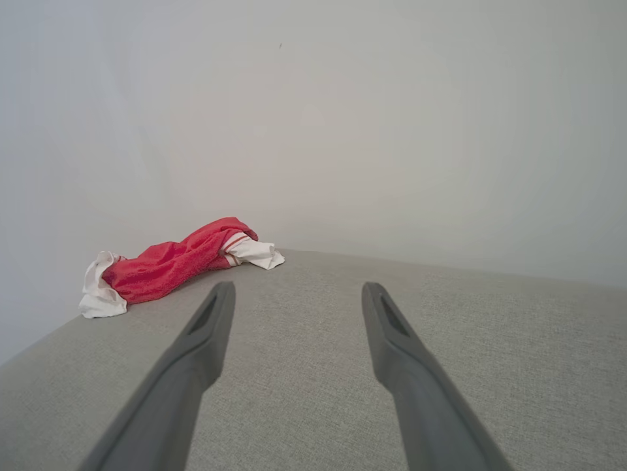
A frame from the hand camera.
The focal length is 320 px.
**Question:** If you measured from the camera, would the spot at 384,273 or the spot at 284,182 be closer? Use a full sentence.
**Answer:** When the spot at 384,273 and the spot at 284,182 are compared by distance to the camera, the closer is the spot at 384,273.

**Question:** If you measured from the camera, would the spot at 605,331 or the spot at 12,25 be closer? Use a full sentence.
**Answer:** When the spot at 605,331 and the spot at 12,25 are compared by distance to the camera, the closer is the spot at 605,331.

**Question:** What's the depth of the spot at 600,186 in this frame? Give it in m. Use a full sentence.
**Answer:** The distance from the camera to the spot at 600,186 is 0.46 metres.

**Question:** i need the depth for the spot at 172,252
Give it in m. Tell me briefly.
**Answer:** The depth of the spot at 172,252 is 0.50 metres.

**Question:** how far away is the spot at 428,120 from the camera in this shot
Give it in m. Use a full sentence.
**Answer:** From the viewpoint of this photo, the spot at 428,120 is 0.53 metres away.

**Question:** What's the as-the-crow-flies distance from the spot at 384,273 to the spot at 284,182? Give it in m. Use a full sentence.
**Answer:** As the crow flies, the spot at 384,273 to the spot at 284,182 is 0.36 metres.

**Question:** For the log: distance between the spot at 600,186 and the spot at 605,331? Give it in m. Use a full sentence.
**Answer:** From the spot at 600,186 to the spot at 605,331 it is 0.28 metres.

